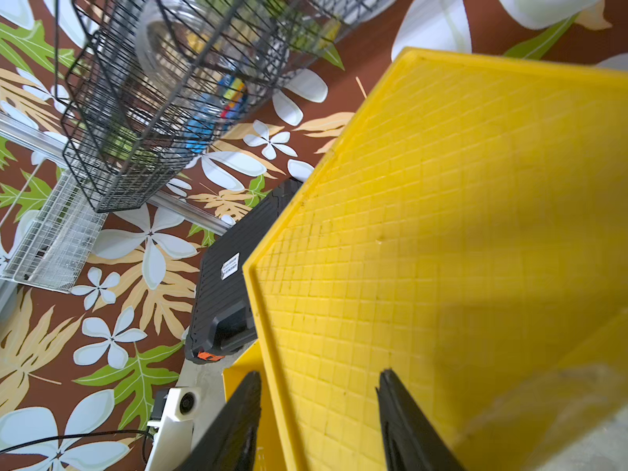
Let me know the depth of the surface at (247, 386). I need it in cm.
8.4
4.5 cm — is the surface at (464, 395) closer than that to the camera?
Nope
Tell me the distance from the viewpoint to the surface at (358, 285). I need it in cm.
14.2
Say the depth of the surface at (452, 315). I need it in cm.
10.4
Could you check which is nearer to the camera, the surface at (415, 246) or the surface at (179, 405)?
surface at (415, 246)
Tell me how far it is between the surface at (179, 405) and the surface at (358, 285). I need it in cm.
28.6
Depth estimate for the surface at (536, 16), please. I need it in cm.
24.0
